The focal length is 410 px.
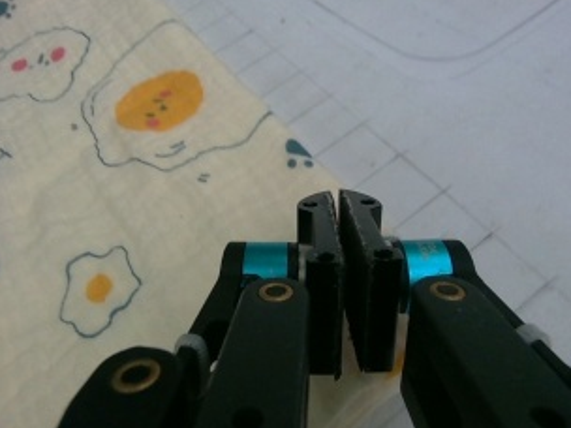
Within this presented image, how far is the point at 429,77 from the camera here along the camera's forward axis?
15.2cm

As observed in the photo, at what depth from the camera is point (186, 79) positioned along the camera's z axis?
0.178 metres

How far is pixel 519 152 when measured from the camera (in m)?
0.130

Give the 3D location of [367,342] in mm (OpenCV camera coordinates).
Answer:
(16, 25, 79)

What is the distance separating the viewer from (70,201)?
6.19 inches

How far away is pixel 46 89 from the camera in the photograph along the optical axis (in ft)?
0.643

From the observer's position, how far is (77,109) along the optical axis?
18.3cm

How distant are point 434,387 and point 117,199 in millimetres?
129

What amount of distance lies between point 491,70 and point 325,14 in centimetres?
7.6

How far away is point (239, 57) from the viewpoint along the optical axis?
17.9 centimetres

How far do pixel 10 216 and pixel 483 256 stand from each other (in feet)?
0.559

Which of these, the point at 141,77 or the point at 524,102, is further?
the point at 141,77

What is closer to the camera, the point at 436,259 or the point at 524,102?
the point at 436,259

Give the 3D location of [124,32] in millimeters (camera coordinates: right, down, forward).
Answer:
(-80, -91, 205)

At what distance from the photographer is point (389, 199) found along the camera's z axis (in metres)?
0.131

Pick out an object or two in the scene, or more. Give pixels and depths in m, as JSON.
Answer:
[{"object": "cloth", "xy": [64, 203], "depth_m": 0.157}]

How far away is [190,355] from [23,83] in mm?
199
